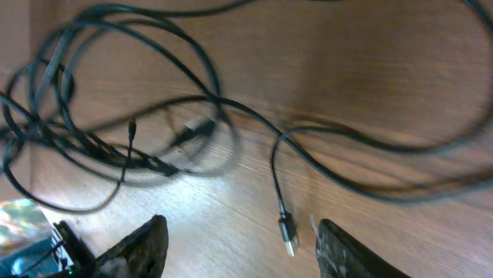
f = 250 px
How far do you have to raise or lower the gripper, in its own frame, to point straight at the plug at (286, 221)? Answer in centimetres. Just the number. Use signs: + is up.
-6.8
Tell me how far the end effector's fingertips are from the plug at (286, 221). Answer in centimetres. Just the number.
10.9
